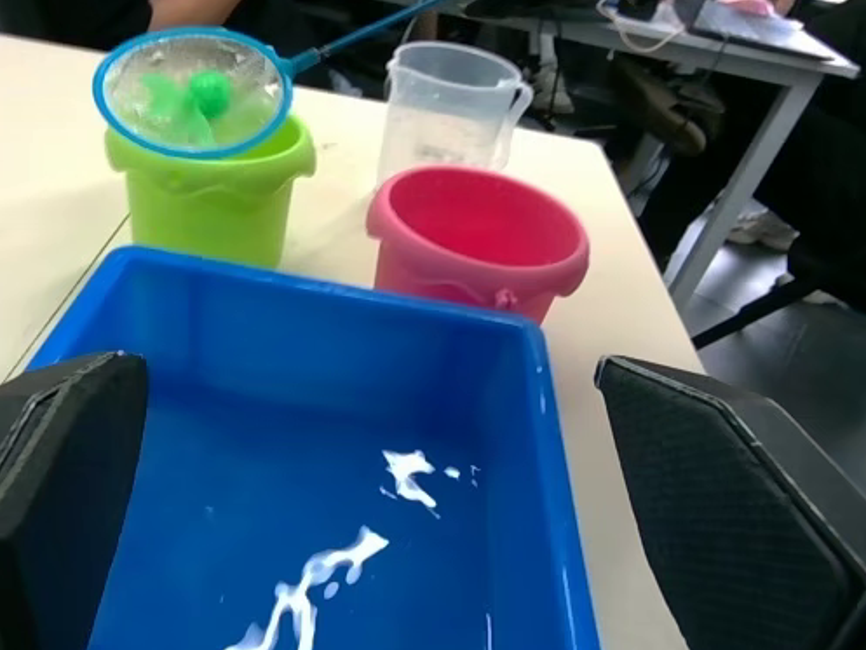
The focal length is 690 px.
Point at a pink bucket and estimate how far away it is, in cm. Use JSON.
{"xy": [431, 208], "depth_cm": 41.1}
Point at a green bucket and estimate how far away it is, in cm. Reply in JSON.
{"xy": [222, 208], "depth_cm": 36.3}
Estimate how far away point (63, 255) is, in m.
0.418
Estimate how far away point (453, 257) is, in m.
0.321
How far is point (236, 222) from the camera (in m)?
0.375
